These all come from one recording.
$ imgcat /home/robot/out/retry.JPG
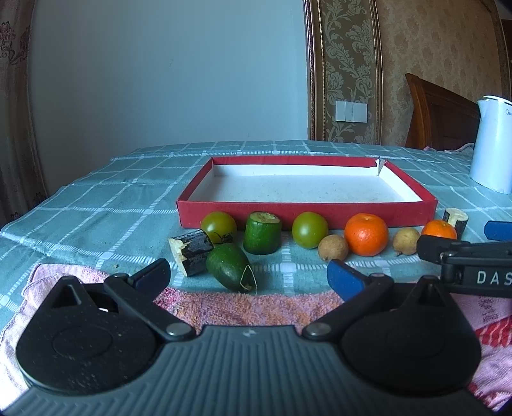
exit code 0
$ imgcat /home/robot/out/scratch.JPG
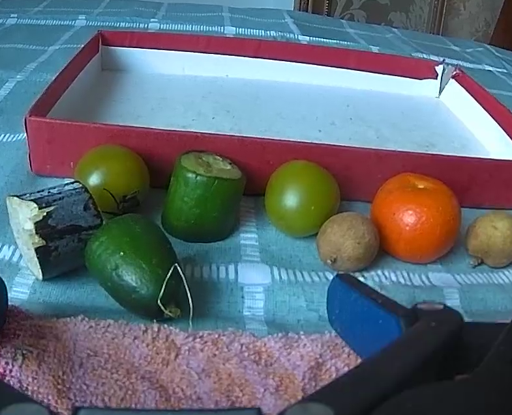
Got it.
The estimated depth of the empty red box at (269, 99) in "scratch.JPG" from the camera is 35.5 cm.
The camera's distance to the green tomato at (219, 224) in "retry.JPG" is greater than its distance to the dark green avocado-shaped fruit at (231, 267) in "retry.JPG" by 5.3 cm.
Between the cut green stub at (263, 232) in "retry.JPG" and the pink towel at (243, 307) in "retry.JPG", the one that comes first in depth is the pink towel.
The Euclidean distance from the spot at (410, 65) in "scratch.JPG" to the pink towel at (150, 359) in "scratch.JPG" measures 36.2 cm.
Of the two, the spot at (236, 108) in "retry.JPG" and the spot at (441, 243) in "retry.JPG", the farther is the spot at (236, 108) in "retry.JPG".
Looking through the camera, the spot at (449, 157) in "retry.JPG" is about 60.6 cm away.
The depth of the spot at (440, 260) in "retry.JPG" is 11.2 cm.
